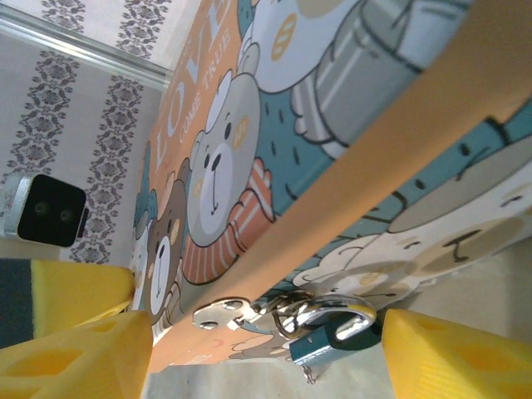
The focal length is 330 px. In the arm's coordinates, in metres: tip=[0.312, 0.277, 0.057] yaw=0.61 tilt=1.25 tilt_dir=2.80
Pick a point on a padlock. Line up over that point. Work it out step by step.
Padlock: pixel (322, 347)
Going straight down, the gripper lands at: (271, 326)
Error right in the picture ≈ -0.003 m
Error up in the picture ≈ -0.005 m
Picture right, in the arm's axes = (cos(yaw), sin(yaw)) = (cos(0.61), sin(0.61)) = (0.820, 0.573)
Picture up, in the arm's axes = (-sin(yaw), cos(yaw)) = (-0.573, 0.820)
Move = error right · picture right + error up · picture up = -0.003 · (0.820, 0.573) + (-0.005) · (-0.573, 0.820) = (0.000, -0.006) m
Target = tip + move = (0.312, 0.277) + (0.000, -0.006) = (0.312, 0.271) m
Distance to move = √(0.000² + (-0.006)²) = 0.006 m
Lined up before moving (within 0.02 m)? 0.006 < 0.02, so yes
